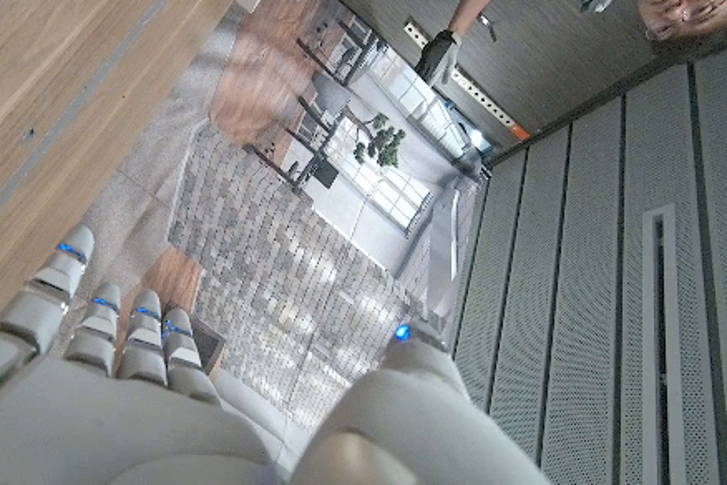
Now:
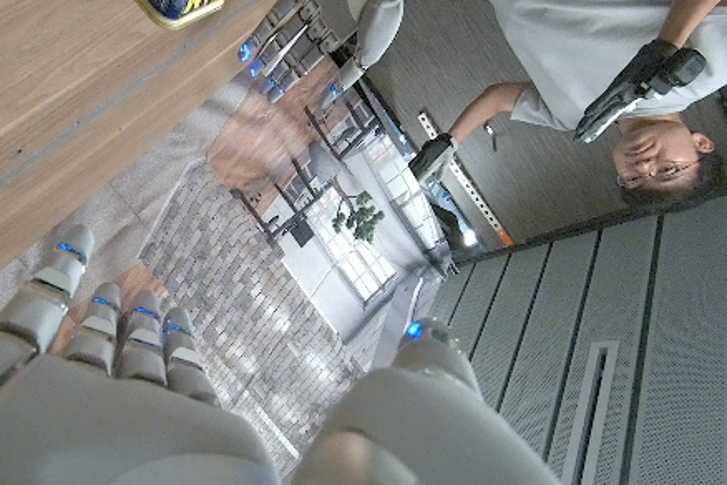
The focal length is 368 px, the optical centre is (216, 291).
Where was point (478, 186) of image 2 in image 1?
[482, 85]
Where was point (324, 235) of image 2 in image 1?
[348, 169]
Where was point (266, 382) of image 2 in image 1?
[327, 338]
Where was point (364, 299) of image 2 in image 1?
[404, 227]
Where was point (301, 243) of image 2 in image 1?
[327, 184]
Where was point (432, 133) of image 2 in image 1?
[422, 41]
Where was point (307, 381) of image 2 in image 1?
[368, 326]
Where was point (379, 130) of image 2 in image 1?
[380, 43]
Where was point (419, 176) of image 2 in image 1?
[429, 84]
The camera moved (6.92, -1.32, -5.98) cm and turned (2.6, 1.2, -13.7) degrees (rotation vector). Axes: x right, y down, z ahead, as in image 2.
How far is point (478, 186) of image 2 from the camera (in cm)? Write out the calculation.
Same point in image 1: (482, 85)
Lens distortion: small, but non-square pixels can throw off triangulation
Depth ≈ 199.2 cm
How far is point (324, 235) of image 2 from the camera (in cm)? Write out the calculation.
Same point in image 1: (348, 169)
Lens distortion: small, but non-square pixels can throw off triangulation
Depth ≈ 98.3 cm
